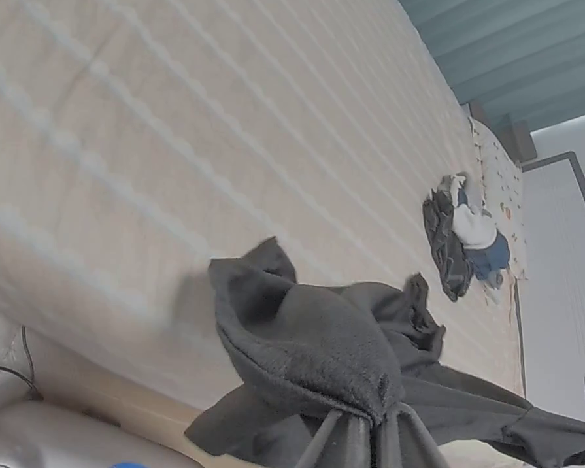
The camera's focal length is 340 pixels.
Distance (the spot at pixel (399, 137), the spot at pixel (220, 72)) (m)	0.485
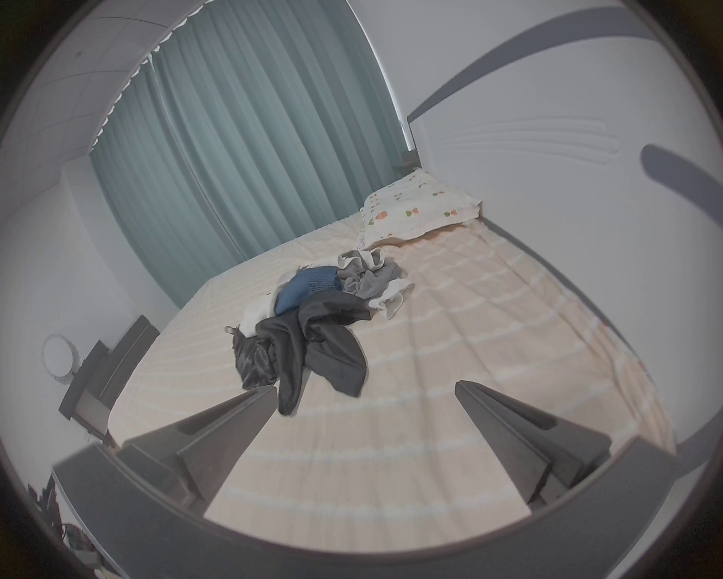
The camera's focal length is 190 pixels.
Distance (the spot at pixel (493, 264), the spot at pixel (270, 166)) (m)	1.615
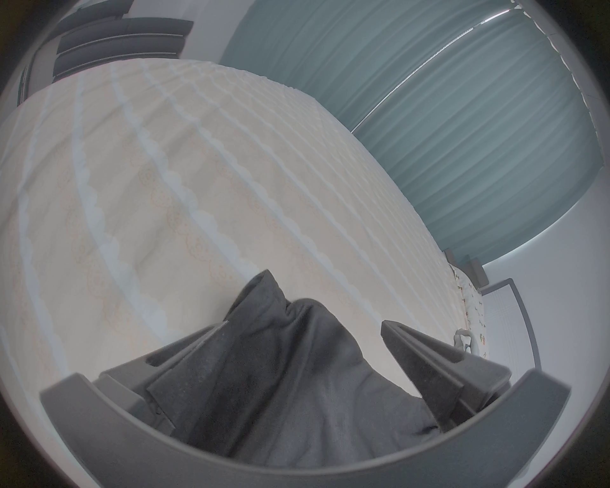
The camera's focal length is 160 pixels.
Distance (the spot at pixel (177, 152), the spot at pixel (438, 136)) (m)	1.444
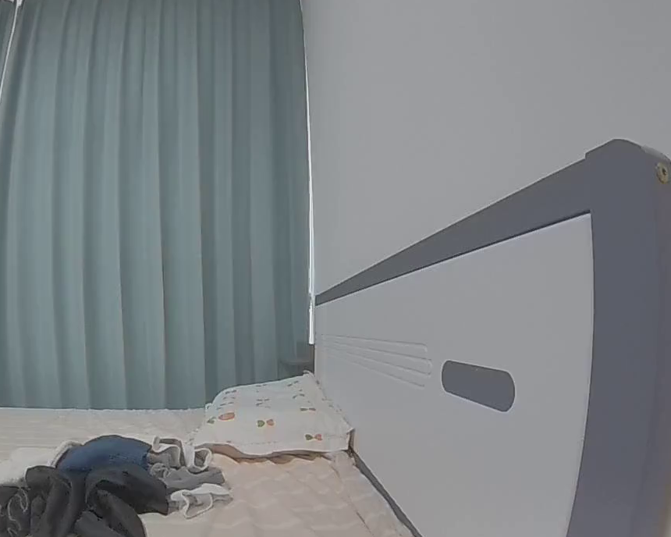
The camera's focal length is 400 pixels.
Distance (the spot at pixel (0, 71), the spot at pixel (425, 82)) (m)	2.504
